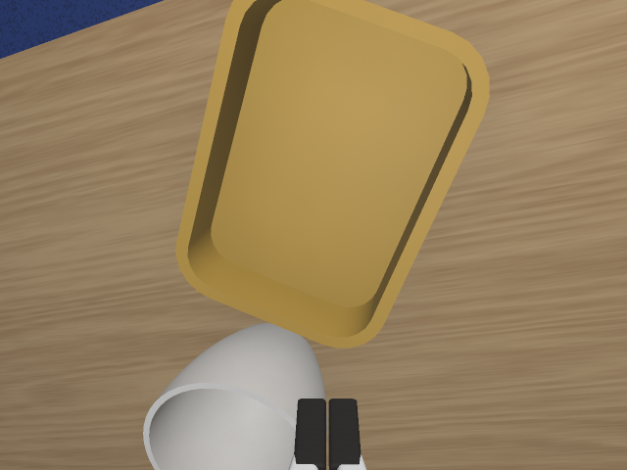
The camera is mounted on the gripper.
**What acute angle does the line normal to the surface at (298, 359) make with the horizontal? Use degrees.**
14°

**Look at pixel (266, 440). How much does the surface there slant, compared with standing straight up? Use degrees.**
15°

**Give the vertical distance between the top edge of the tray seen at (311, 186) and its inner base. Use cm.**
3 centimeters

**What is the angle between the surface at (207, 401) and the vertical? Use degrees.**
15°

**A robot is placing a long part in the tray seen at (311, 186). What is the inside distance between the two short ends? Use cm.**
15 centimeters

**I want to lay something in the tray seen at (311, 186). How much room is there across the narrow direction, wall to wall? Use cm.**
10 centimeters

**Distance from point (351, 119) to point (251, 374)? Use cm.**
13 centimeters

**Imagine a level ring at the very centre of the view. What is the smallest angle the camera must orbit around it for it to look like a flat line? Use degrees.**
64°

